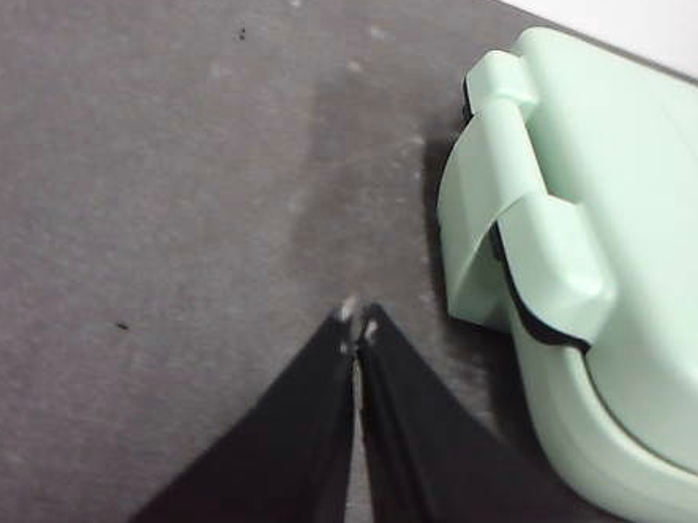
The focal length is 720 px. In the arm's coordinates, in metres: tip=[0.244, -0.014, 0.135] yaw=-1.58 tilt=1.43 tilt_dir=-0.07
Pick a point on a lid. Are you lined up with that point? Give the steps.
Lid: pixel (678, 234)
Going straight down, the gripper lands: below the image
Error right in the image ~ 0.132 m
Error up in the image ~ 0.121 m
Image right, in the arm's axes = (cos(yaw), sin(yaw)) = (cos(-1.58), sin(-1.58)) = (-0.009, -1.000)
Image up, in the arm's axes = (-sin(yaw), cos(yaw)) = (1.000, -0.009)
Move = error right * image right + error up * image up = 0.132 * (-0.009, -1.000) + 0.121 * (1.000, -0.009) = (0.120, -0.133) m
Target = tip + move = (0.244, -0.014) + (0.120, -0.133) = (0.364, -0.147) m
Distance to move = sqrt(0.120**2 + (-0.133)**2) = 0.179 m
Lined up (within 0.02 m)? 0.179 >= 0.02, so no
